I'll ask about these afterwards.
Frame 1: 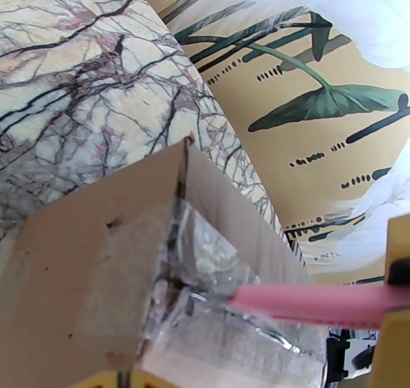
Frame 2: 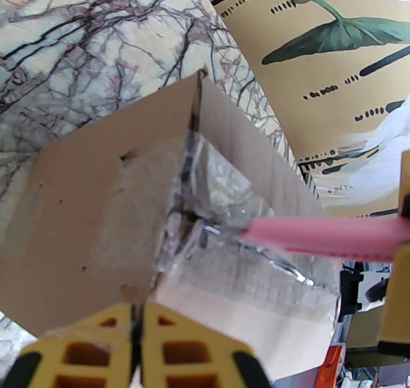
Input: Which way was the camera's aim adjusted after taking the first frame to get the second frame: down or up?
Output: Down
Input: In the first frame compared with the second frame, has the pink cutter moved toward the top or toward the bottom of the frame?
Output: Toward the bottom
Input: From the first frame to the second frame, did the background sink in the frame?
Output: No
